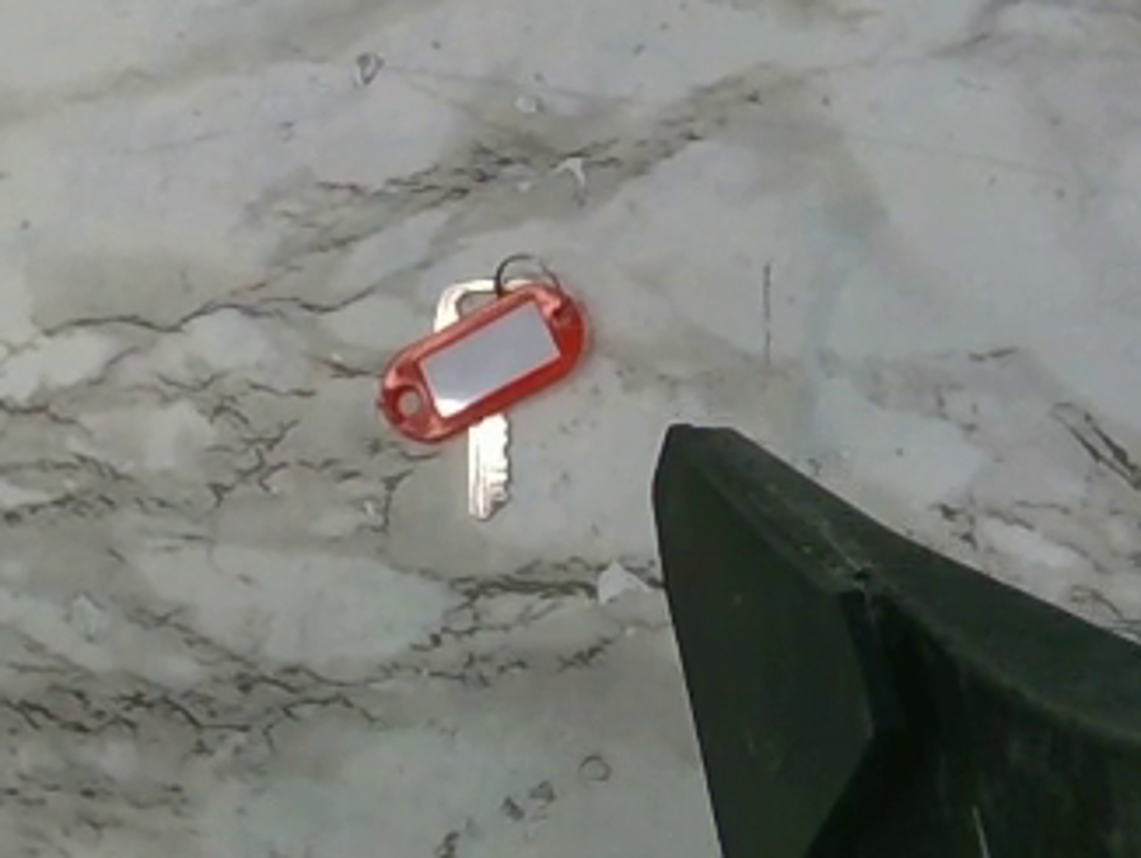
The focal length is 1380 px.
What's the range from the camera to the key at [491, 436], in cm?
30.1 cm
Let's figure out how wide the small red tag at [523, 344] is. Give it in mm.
22 mm
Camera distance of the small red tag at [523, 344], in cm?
30.0 cm
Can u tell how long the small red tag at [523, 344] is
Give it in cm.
4.9 cm
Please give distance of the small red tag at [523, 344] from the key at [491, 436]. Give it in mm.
21 mm
